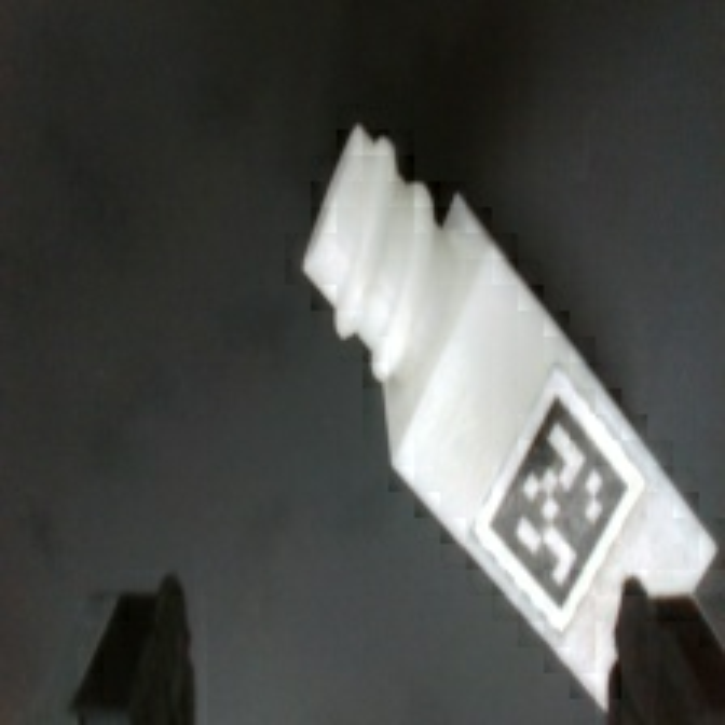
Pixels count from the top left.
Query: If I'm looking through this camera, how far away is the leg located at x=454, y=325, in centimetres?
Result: I'd say 9.5 cm.
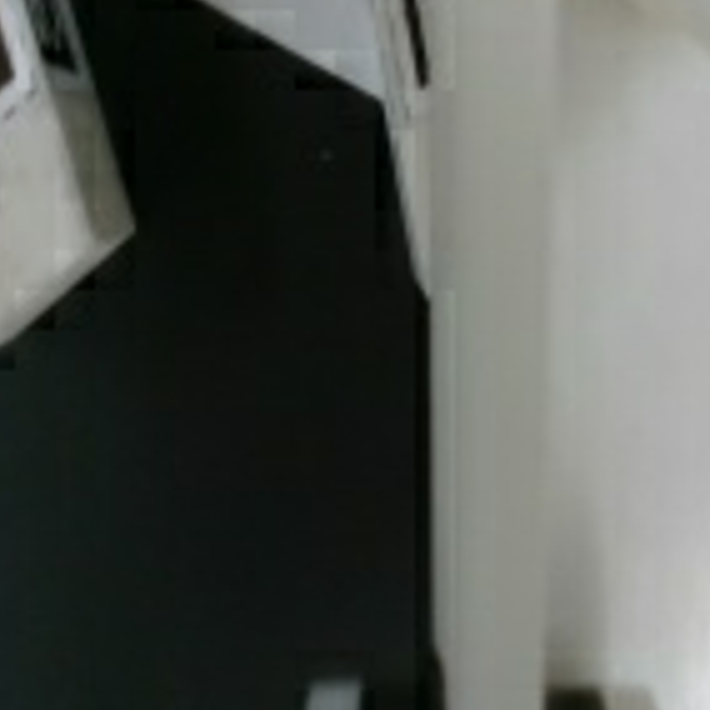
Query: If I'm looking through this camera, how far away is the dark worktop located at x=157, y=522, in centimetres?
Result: I'd say 18.4 cm.
